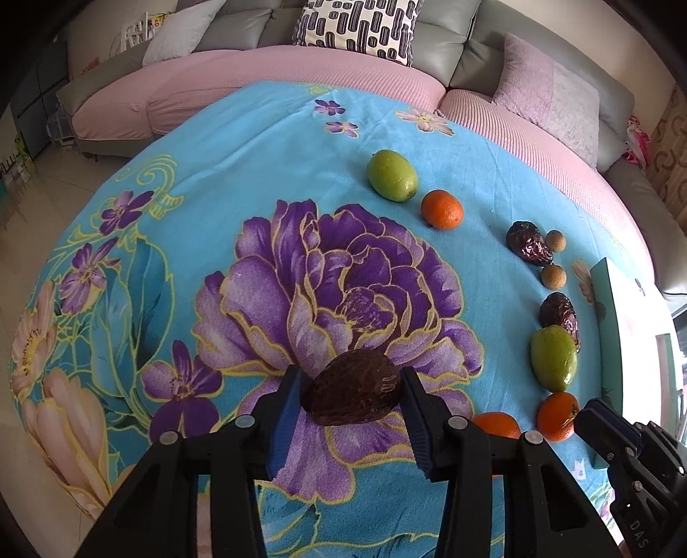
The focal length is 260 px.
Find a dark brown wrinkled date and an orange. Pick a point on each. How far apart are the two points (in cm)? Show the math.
Dark brown wrinkled date: at (359, 386), depth ≈ 10.1 cm
Orange: at (440, 208), depth ≈ 18.0 cm
Offset across the image ≈ 12.2 cm
Depth offset = 18.0 − 10.1 = 7.9 cm
Distance = √(offset across the image² + depth offset²) = √(12.2² + 7.9²) = 14.5 cm
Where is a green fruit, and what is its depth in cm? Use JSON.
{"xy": [392, 177], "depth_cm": 18.6}
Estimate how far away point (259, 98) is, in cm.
25.9
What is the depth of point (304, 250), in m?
0.161
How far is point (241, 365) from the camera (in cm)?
12.4
